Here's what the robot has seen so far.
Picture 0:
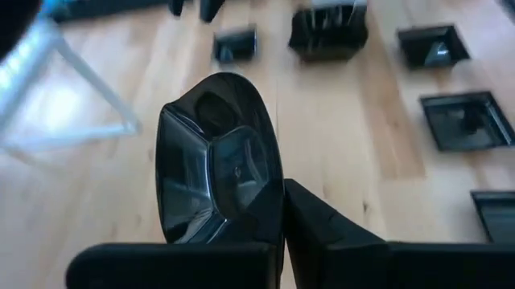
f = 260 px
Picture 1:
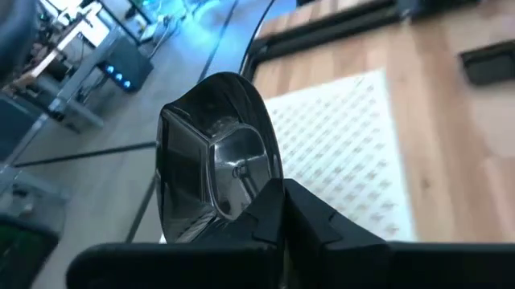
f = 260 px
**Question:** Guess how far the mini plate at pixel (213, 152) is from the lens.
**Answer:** ~140mm.

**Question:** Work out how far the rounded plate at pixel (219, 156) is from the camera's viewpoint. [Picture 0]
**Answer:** ~130mm.

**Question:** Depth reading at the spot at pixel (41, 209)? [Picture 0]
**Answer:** ~291mm.

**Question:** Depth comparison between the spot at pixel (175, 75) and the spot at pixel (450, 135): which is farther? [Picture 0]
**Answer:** The spot at pixel (175, 75).

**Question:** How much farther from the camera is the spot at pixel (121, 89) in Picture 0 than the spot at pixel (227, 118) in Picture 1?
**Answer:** 245mm.

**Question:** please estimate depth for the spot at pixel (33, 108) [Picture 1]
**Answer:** ~3716mm.

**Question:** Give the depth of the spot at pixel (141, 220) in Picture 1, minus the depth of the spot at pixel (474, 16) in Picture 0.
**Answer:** 1516mm.

